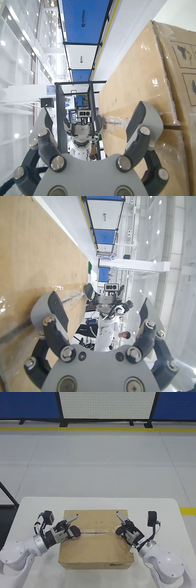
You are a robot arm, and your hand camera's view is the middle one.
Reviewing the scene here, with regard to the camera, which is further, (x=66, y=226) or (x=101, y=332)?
(x=66, y=226)

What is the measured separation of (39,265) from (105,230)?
14.012 feet

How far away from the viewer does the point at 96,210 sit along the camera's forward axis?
2.555 m

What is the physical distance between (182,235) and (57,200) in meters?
5.607

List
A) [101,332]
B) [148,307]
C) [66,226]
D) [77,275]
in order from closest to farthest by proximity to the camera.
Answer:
[148,307] < [77,275] < [101,332] < [66,226]

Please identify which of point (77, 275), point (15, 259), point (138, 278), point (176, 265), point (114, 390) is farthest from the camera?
point (138, 278)

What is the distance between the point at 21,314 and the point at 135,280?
276.46 inches

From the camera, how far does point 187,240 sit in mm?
3714

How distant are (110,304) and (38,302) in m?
0.247

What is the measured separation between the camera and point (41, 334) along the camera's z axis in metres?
0.080

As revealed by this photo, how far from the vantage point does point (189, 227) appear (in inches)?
138.59

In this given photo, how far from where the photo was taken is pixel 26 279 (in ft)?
0.274

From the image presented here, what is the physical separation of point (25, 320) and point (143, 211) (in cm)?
771.1

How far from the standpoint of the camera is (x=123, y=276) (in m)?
6.865

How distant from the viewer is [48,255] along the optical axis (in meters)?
0.111

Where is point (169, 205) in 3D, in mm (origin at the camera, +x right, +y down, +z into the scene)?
(3602, -4504, 3779)

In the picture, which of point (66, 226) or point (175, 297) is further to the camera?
point (175, 297)

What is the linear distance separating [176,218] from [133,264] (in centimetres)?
301.5

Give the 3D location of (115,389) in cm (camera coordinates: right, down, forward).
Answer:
(0.9, 5.1, 4.3)

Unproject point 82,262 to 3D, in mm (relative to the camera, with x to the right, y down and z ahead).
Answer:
(-46, -92, 261)

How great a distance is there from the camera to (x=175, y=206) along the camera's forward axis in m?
3.567

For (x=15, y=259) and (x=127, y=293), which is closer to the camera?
(x=15, y=259)

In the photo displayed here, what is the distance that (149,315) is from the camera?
0.090 metres
